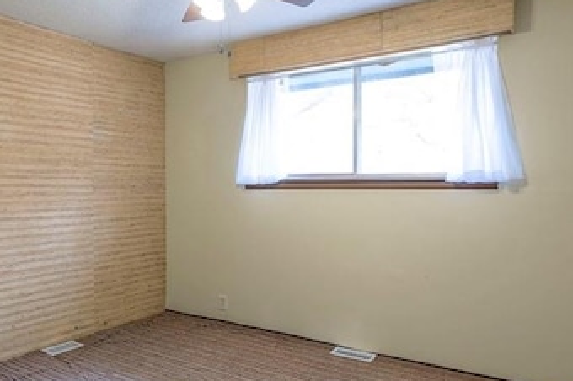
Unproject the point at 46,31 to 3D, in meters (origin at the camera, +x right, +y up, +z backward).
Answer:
(-1.88, 1.26, -3.47)

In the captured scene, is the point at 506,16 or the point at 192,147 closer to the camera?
the point at 506,16

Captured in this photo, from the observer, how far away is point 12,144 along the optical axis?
3.21m

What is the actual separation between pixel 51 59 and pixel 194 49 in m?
1.30

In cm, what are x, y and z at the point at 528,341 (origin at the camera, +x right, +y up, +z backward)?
(145, -94, -335)

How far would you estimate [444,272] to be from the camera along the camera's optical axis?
356 centimetres

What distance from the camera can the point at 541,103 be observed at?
3.32 m

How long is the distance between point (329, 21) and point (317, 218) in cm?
152

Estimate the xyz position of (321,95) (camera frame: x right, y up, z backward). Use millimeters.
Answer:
(243, 776, -4052)

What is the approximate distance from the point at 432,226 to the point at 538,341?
35.5 inches

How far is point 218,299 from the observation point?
4448 millimetres

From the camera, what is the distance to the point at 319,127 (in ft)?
13.3

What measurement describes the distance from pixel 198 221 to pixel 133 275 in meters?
0.80

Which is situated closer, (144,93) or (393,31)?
(393,31)

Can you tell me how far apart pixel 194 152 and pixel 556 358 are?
3.11 metres

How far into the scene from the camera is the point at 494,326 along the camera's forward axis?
11.3 ft

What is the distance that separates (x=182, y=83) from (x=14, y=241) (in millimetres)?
2224

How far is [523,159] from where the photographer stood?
335 cm

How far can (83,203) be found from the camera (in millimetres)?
3803

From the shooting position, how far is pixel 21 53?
3.27m
